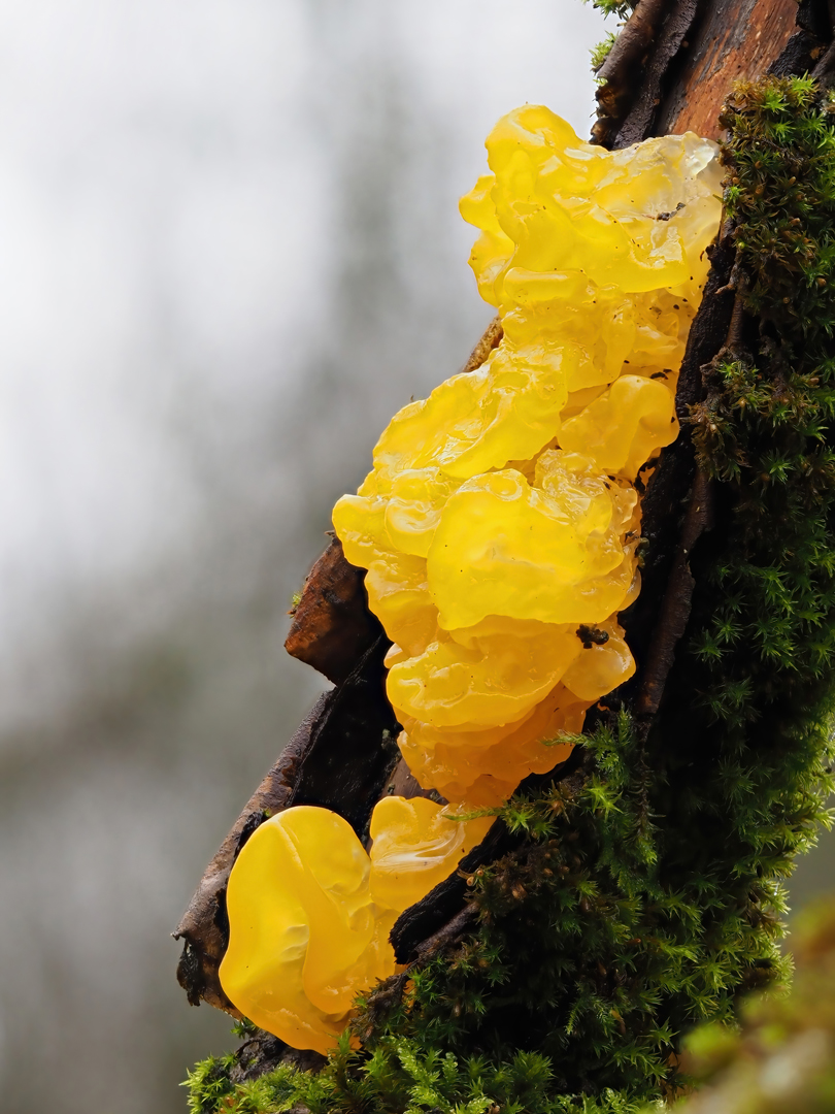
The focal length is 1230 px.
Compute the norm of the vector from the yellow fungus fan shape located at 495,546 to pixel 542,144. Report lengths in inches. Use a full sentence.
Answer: Pixel 542,144 lies at a distance from the yellow fungus fan shape located at 495,546 of about 1.3 in.
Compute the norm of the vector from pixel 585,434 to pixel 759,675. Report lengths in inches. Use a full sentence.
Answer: Pixel 759,675 lies at a distance from pixel 585,434 of about 0.9 in.
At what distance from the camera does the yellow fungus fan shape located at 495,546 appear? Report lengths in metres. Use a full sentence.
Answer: The range from the camera to the yellow fungus fan shape located at 495,546 is 0.084 m.
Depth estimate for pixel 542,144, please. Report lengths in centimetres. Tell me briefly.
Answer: Pixel 542,144 is at a depth of 9.3 cm.
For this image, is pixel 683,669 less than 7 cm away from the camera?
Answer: no
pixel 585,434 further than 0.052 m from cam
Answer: yes
